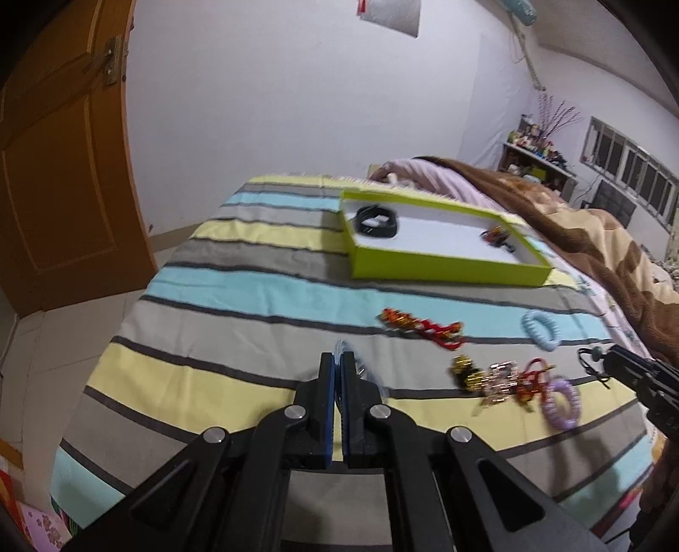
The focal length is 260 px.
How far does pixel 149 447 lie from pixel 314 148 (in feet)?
4.464

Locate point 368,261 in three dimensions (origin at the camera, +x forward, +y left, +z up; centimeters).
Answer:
(23.0, -2.9, 2.7)

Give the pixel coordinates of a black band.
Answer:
[377, 221]

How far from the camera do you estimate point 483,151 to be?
1.709 m

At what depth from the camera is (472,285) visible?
0.841 ft

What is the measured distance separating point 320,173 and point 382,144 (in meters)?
0.414

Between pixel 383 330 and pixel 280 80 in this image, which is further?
pixel 280 80

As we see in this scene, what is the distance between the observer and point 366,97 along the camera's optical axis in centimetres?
108.9

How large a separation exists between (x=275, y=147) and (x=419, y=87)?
0.942m

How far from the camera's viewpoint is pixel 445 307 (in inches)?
8.93

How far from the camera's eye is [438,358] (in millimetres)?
183

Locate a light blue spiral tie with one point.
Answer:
(541, 329)

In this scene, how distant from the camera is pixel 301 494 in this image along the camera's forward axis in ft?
0.343

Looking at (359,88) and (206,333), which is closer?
(206,333)

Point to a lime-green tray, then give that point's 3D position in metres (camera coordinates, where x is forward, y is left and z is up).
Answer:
(450, 267), at (0.238, -0.113, 0.024)

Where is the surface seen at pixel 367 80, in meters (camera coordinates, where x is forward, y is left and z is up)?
(1.020, -0.164, 1.101)

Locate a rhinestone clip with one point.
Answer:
(500, 379)

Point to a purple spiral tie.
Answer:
(559,403)

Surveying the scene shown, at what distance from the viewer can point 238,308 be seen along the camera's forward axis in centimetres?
19.8

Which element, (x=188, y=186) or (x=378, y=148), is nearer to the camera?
(x=188, y=186)

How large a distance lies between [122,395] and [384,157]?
159.9 cm

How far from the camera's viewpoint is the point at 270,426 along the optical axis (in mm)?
69

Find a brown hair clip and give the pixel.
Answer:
(496, 234)
